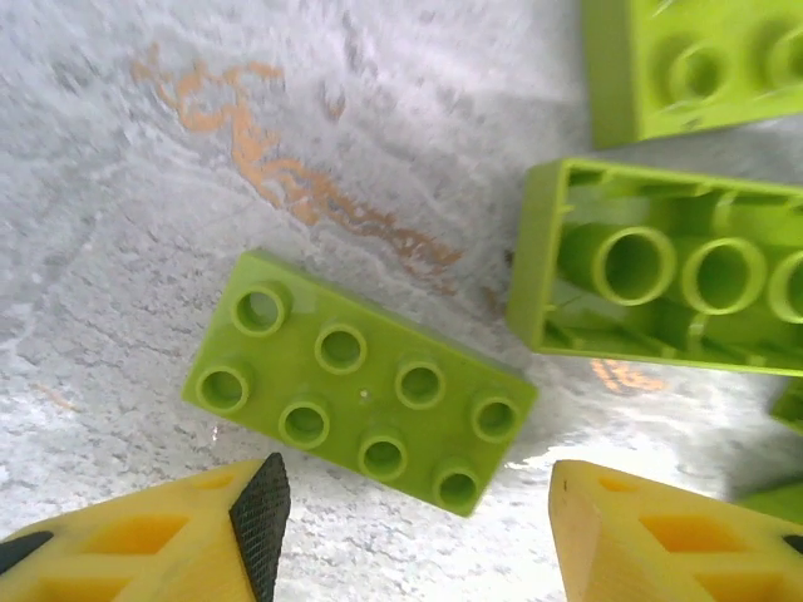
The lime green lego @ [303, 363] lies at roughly 9.1 cm from the camera.
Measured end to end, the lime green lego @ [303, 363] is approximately 6.1 cm.
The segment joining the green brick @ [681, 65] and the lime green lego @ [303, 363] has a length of 8.0 cm.
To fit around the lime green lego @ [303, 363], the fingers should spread 3.1 cm.
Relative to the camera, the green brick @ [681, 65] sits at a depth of 7.6 cm.
